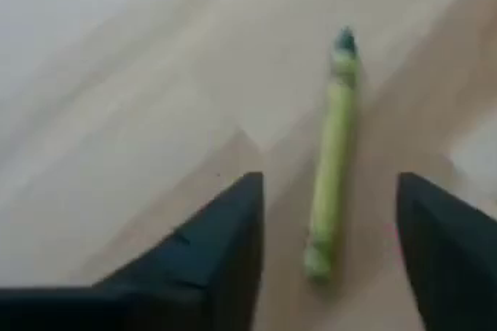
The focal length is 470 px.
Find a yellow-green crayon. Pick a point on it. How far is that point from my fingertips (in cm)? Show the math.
Where the fingertips would meet: pixel (337, 198), depth ~ 11.0 cm
Yellow-green crayon: pixel (330, 158), depth ~ 16.6 cm
Forward = object depth - fingertip depth = 16.6 - 11.0 = 5.6 cm
Right of the fingertips ~ 0.3 cm
Down from the fingertips ~ -0.4 cm
Total distance = sqrt(forward**2 + right**2 + down**2) = sqrt(5.6**2 + 0.3**2 + (-0.4)**2) = 5.6 cm
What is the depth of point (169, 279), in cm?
6.1
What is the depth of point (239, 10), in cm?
18.9
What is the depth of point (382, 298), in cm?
15.1
